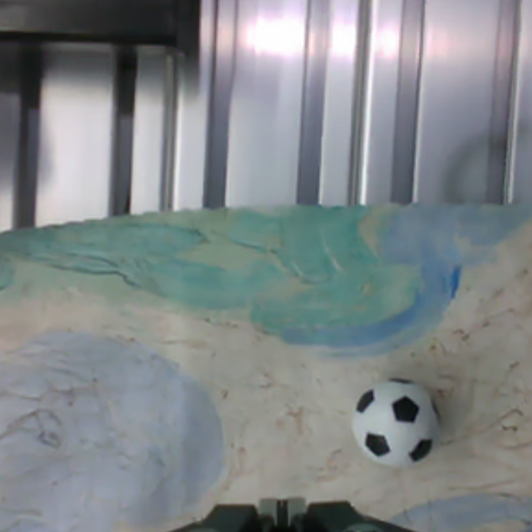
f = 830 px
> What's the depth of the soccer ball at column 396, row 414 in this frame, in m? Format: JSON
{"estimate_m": 0.317}
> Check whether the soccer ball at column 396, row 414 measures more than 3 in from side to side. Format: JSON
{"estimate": false}
